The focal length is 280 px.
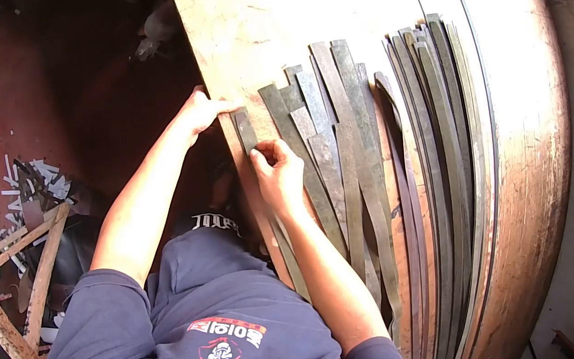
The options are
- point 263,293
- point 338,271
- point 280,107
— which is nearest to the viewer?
point 263,293

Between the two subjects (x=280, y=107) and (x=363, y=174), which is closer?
(x=280, y=107)

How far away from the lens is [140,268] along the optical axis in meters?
0.313

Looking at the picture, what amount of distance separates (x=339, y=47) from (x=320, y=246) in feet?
1.142

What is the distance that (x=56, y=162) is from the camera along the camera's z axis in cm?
112.8

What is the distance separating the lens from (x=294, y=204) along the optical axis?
0.431 metres

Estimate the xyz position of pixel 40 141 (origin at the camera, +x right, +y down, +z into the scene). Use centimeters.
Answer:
(-130.7, -25.8, 107.2)

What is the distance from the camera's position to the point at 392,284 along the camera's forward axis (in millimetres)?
607

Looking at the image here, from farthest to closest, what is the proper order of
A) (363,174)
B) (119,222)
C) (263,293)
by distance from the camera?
1. (363,174)
2. (263,293)
3. (119,222)

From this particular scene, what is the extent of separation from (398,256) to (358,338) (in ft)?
1.018

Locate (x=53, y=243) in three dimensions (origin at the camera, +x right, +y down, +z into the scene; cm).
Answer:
(-100.7, 24.8, 88.0)

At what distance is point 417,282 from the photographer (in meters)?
0.658

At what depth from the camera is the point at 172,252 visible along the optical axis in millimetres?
506

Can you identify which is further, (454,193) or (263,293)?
(454,193)

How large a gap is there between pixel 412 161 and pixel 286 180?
0.996 ft

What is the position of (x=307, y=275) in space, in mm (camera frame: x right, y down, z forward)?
(33, 147, 414)

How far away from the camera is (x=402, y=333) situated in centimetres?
70.7

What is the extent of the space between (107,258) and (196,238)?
0.259 metres

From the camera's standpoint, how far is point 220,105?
1.451 ft

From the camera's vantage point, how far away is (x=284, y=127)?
0.487 meters

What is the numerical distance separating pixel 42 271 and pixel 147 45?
0.982m

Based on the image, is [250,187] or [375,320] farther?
[250,187]

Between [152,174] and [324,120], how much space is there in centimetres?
30.2
